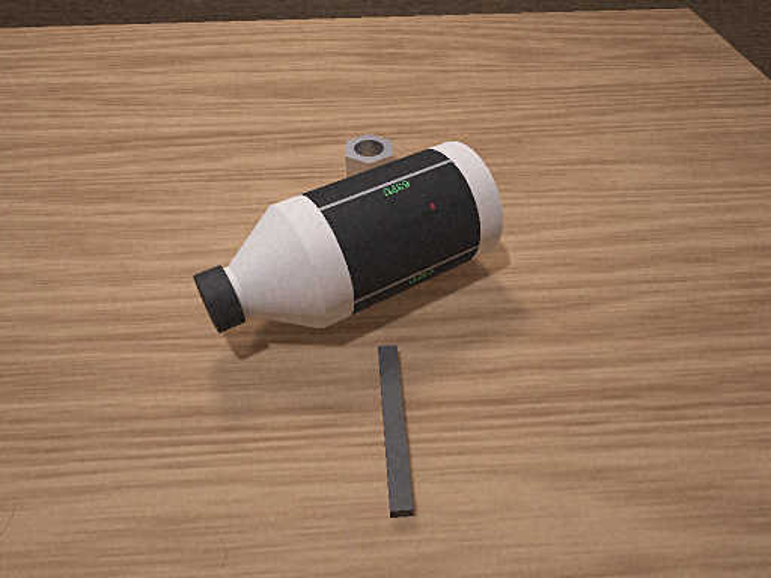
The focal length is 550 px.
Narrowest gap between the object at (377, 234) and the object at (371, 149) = 5 centimeters
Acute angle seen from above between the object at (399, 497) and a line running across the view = 86 deg
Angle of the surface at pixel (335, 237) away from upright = 57 deg
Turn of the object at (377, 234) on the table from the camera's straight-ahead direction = 59 deg
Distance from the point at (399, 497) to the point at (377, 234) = 12 centimeters
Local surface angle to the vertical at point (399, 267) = 11 deg
